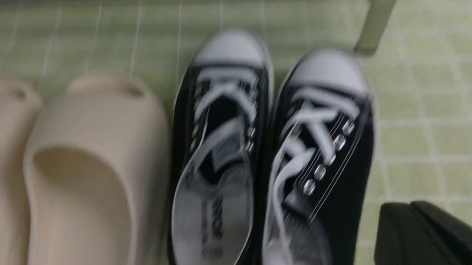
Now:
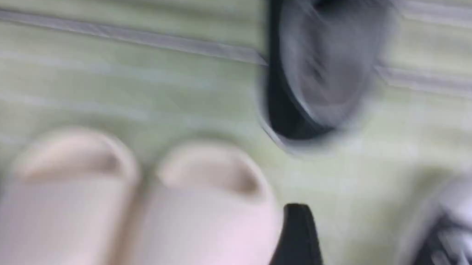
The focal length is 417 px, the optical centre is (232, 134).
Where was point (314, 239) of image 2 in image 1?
on the gripper
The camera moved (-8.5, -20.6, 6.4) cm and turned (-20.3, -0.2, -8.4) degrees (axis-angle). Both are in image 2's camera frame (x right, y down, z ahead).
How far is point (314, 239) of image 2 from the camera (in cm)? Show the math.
In image 1: it moves with the camera, so can't triangulate
Depth by eye ≈ 9.8 cm
